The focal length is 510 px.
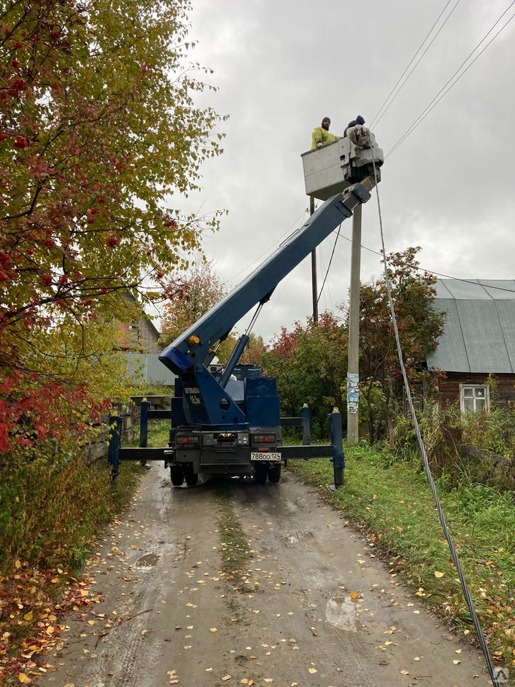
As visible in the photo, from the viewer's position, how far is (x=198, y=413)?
9.08m

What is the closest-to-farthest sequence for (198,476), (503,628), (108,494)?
(503,628)
(108,494)
(198,476)

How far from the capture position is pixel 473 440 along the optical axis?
845 cm

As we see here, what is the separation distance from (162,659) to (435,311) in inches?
603

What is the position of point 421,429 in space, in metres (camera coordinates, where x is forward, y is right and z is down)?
(9.87, 3.15, 1.66)

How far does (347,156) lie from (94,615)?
8987mm

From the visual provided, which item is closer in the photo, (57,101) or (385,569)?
(57,101)

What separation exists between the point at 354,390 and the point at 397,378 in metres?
3.64

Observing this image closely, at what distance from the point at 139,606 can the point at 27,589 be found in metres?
1.06

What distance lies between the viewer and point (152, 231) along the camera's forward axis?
5992 millimetres

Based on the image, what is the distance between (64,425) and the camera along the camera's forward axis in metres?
5.45

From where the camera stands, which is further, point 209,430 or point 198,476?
point 198,476

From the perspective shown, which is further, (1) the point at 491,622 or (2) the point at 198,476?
(2) the point at 198,476

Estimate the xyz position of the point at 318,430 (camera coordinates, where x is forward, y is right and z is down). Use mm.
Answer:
(15438, 1826, 2610)

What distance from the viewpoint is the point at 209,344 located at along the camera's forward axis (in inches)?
344

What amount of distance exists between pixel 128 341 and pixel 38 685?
4853mm

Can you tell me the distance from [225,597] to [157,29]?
259 inches

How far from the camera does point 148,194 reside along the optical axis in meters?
6.33

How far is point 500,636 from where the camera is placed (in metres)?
4.01

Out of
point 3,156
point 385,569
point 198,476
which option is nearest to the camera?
point 3,156

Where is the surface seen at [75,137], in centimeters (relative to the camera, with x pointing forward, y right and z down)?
(416, -147, -167)

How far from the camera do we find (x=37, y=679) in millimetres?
3770

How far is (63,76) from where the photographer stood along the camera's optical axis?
5.01 m
